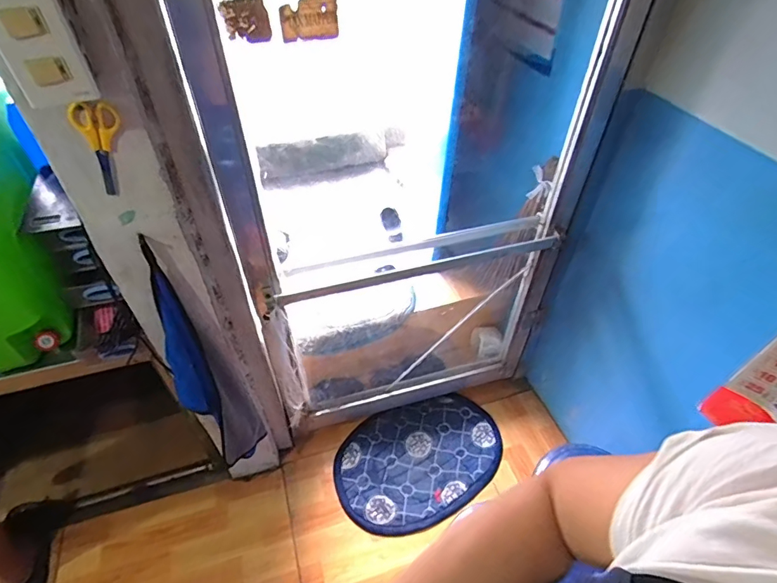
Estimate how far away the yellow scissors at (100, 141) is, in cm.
60.9
